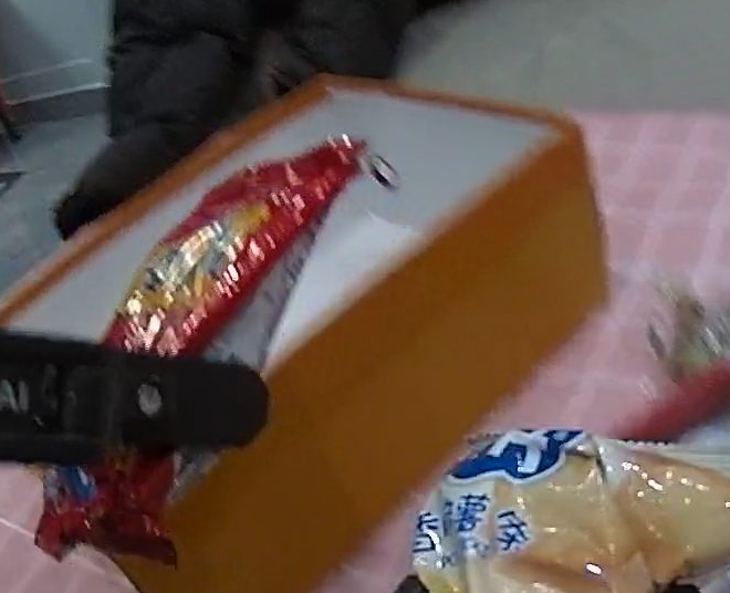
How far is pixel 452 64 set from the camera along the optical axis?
2.561 ft

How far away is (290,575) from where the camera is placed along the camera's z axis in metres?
0.36

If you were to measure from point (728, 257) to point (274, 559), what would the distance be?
0.30 metres

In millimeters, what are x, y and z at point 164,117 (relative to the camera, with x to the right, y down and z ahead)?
(-200, -174, 782)

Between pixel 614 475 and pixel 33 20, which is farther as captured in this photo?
pixel 33 20

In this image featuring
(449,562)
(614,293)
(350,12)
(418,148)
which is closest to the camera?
(449,562)

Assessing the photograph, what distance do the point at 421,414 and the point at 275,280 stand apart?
198mm

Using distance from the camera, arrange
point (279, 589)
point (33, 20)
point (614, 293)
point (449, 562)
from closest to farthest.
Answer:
point (449, 562)
point (279, 589)
point (614, 293)
point (33, 20)

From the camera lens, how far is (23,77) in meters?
2.59

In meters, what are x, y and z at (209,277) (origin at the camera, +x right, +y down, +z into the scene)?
(-0.040, -0.005, 0.208)

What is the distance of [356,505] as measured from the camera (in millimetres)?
379

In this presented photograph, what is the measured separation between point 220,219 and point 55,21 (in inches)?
96.47

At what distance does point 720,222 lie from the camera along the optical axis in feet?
1.53

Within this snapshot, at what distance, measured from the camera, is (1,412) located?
0.436 ft

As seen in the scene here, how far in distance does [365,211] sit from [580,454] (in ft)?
1.50

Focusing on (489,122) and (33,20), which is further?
(33,20)

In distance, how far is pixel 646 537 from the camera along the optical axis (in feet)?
0.43

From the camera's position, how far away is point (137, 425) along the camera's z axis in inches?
5.93

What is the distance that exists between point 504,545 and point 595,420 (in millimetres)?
267

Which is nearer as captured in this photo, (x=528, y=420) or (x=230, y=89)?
(x=528, y=420)

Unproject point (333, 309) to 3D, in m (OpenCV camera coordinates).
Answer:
(-0.013, 0.005, 0.340)

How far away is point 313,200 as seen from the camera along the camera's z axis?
21.0 cm

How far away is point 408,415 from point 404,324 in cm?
4.6
